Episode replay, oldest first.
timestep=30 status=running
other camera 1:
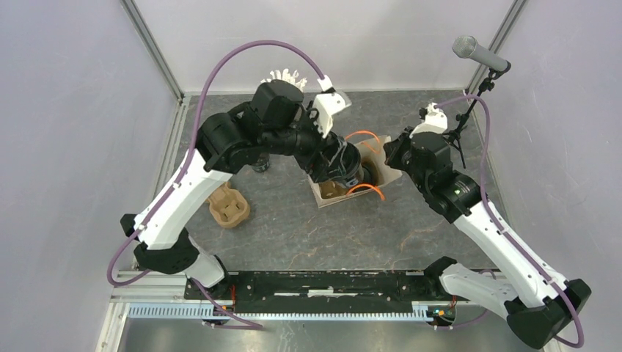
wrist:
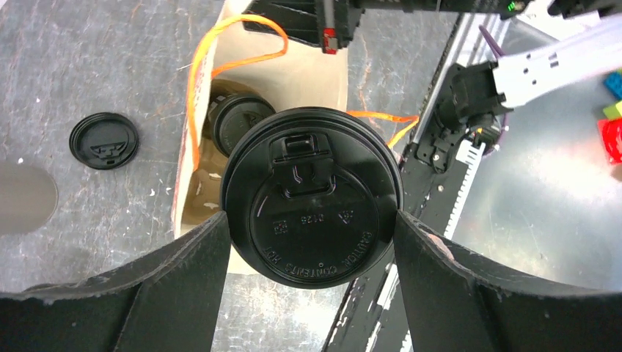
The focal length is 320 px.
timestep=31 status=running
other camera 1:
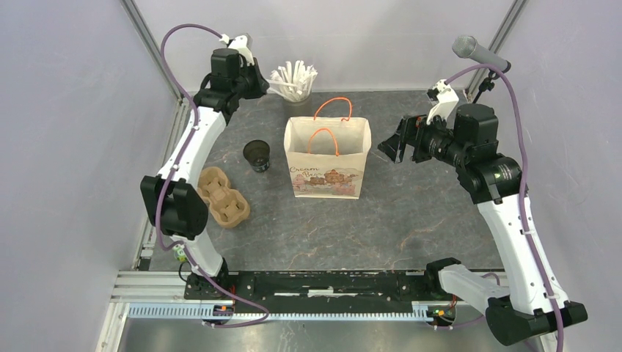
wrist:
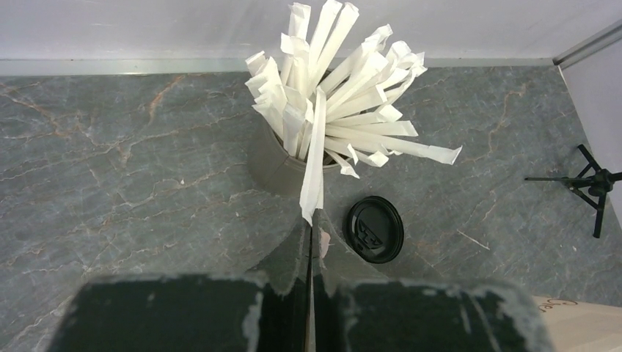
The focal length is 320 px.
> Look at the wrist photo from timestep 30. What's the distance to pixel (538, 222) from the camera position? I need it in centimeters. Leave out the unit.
57.3
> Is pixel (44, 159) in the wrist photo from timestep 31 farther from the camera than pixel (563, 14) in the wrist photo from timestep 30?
yes
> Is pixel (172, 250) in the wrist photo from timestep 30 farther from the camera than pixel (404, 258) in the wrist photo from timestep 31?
no
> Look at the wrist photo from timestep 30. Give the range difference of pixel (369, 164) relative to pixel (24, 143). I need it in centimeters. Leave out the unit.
-35.0
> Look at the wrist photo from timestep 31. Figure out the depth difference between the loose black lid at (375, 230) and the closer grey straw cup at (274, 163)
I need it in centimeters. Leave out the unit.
12.5
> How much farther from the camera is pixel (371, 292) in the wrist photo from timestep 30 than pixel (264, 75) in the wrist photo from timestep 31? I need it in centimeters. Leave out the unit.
30.5
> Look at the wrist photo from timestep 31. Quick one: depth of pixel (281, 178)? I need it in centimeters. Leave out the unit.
35.5
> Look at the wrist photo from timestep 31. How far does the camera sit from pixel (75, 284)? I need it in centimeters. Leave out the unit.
34.3
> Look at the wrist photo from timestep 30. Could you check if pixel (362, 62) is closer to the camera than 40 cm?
no
